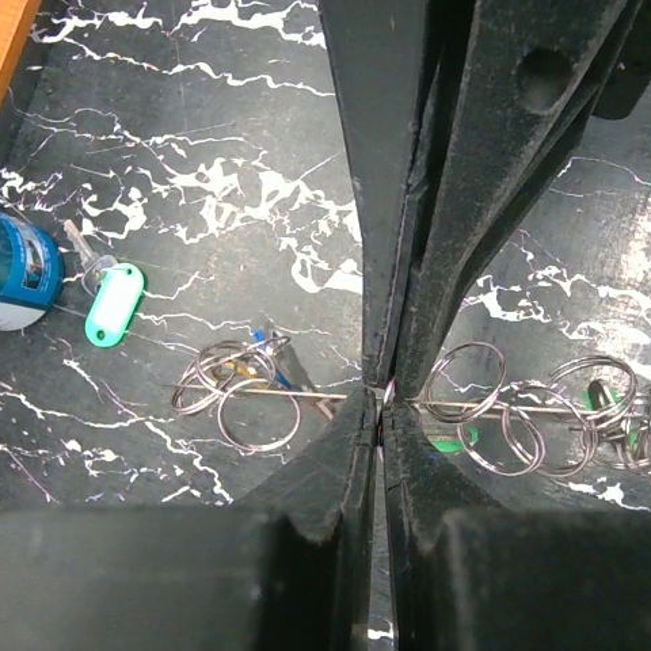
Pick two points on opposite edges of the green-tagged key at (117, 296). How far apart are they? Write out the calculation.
Actual size ≈ 4.8 cm
Edges: (98, 345), (130, 265)
Apparent size = sqrt((130 - 98)^2 + (345 - 265)^2) = 86 px
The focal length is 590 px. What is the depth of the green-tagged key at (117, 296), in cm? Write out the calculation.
Distance from the camera = focal length * actual size / apparent size = 590 * 4.8 / 86 = 32.9 cm
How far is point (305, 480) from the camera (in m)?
0.086
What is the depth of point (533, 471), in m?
0.293
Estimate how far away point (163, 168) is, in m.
0.334
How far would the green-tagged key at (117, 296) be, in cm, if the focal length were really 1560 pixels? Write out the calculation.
Distance from the camera = focal length * actual size / apparent size = 1560 * 4.8 / 86 = 87.1 cm
